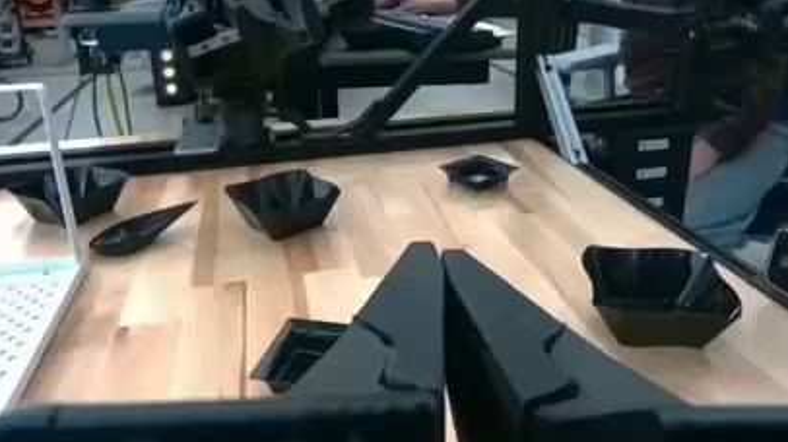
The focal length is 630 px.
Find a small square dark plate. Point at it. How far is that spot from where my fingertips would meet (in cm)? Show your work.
Where the fingertips would meet: at (447, 273), depth ≈ 11.0 cm
Small square dark plate: at (476, 171), depth ≈ 65.2 cm
Ahead = object depth − fingertip depth = 65.2 − 11.0 = 54.2 cm
Right of the fingertips ≈ 8.0 cm
Down from the fingertips ≈ -1.1 cm
Distance = √(ahead² + right² + down²) = √(54.2² + 8.0² + (-1.1)²) = 54.8 cm
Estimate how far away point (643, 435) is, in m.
0.040
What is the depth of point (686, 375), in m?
0.355
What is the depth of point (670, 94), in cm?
81.7
